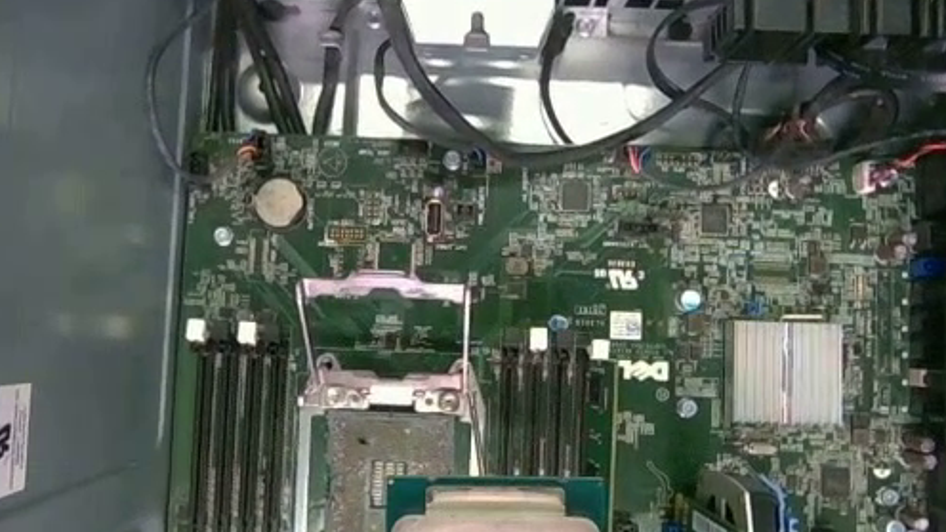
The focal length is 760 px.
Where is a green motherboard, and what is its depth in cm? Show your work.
Location: (666, 332)
Edge pixels: (176, 394), (906, 407)
Span in the image = √((906 − 176)² + (407 − 394)²) = 730 px
Actual span ≈ 30.0 cm
Depth = focal length × actual span / span in the image = 760 × 30.0 / 730 = 31.2 cm
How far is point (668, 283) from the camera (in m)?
0.313
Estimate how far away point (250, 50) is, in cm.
33.0
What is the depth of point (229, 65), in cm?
33.6
